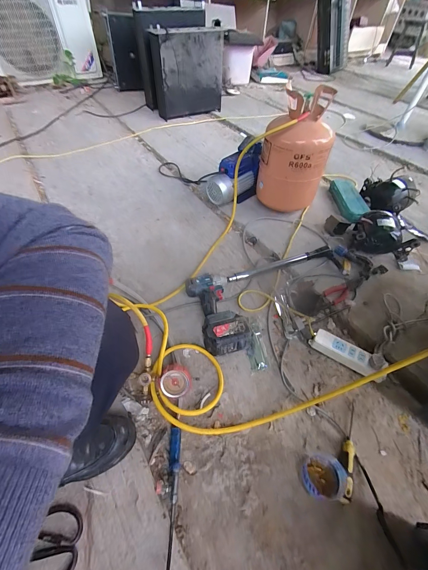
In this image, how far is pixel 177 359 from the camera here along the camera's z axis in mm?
694

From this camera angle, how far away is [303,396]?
0.64 metres

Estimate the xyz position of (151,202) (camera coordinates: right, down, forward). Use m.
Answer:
(-0.278, -0.368, 1.171)

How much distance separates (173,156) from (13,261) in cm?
148.2

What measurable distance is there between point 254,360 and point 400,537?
41.5 cm

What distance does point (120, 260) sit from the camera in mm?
935

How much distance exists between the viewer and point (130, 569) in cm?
44.0

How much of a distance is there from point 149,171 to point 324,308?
3.649ft

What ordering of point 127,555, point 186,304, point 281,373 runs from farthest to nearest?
1. point 186,304
2. point 281,373
3. point 127,555

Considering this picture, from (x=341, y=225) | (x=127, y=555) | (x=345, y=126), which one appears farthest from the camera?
(x=345, y=126)

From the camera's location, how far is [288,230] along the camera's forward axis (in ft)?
3.29

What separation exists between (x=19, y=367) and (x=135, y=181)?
130.6 cm

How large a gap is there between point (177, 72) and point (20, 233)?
1.87 meters

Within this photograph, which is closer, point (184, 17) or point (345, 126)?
point (184, 17)

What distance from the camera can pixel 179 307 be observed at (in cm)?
79.9

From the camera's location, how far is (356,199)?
1126mm

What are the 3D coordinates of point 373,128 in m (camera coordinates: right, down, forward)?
(1.058, -1.043, 1.736)

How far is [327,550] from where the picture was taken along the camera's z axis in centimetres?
47.3

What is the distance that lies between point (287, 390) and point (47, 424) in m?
0.62

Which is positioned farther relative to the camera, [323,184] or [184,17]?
[184,17]

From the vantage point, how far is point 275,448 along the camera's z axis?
1.882 ft

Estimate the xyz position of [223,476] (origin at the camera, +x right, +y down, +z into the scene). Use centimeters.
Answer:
(2.0, 39.8, 54.3)

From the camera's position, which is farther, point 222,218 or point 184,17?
point 184,17
